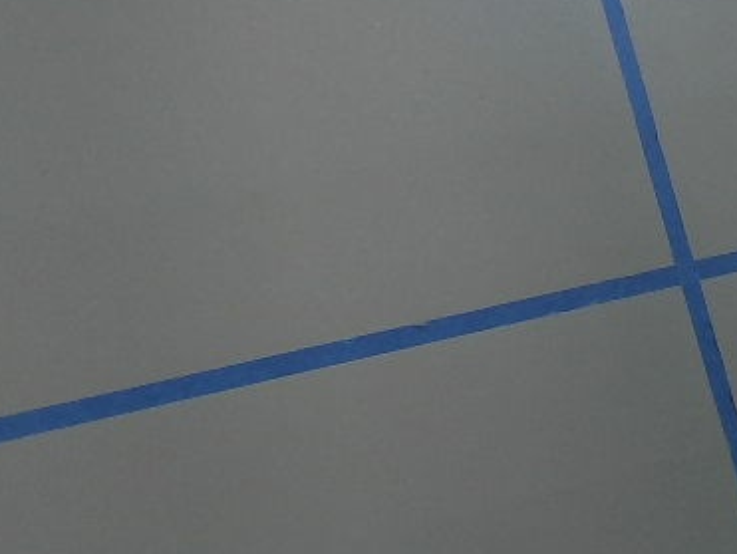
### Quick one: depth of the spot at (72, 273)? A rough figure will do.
Around 16 in

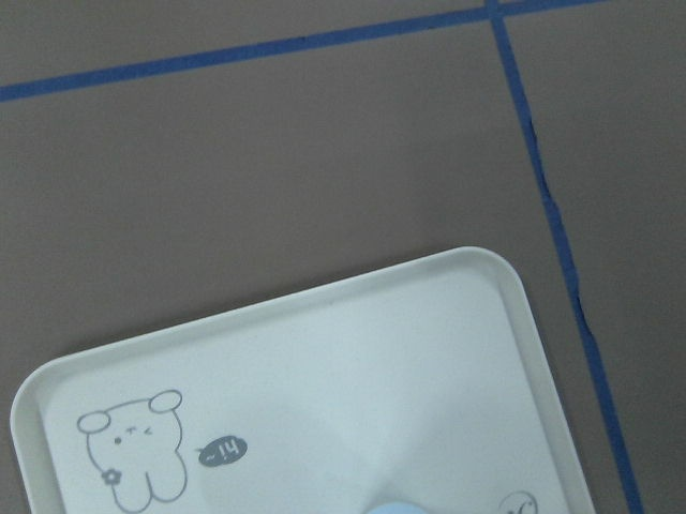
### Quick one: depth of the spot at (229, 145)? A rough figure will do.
Around 12 in

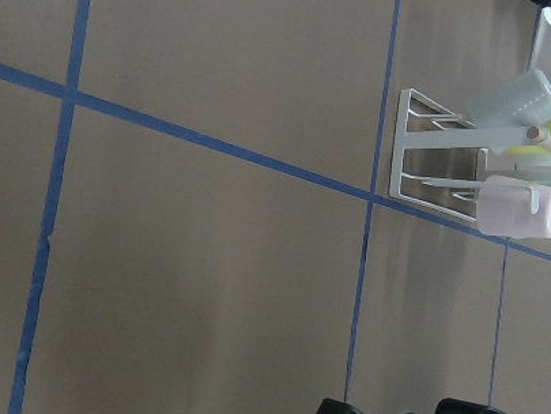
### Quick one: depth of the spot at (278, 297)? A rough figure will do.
Around 25 in

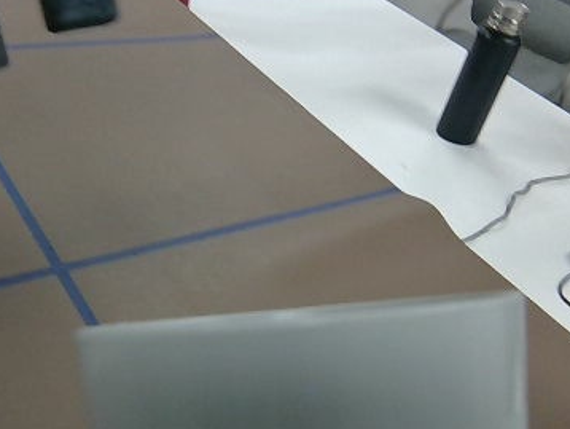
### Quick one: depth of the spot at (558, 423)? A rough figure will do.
Around 24 in

